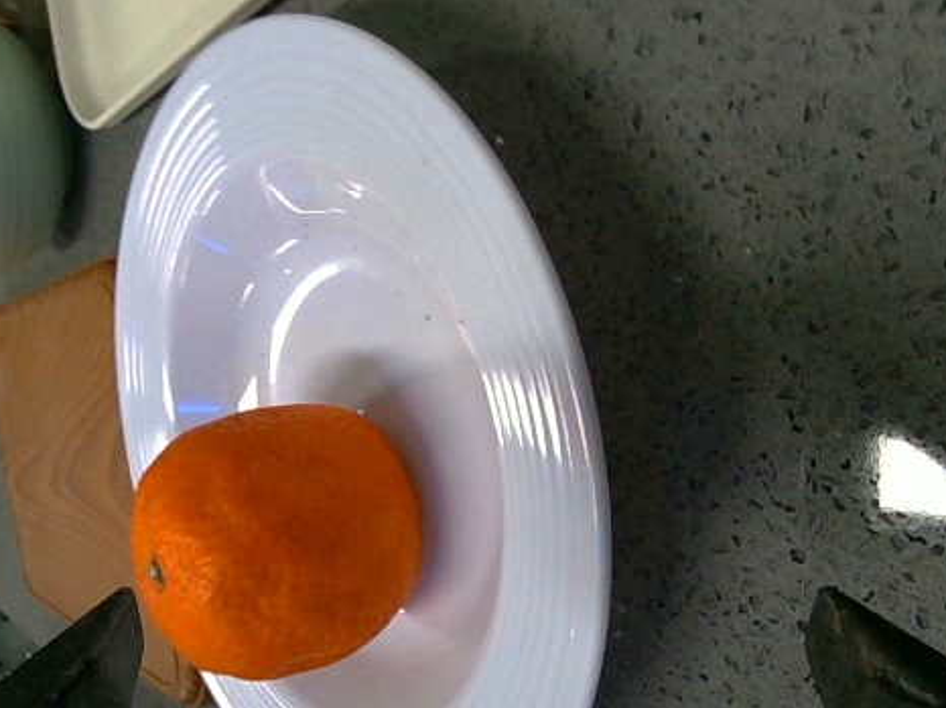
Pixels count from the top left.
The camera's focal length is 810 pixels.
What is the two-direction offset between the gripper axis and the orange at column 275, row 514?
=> 3.5 cm left, then 4.0 cm down
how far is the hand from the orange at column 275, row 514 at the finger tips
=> 9.1 cm
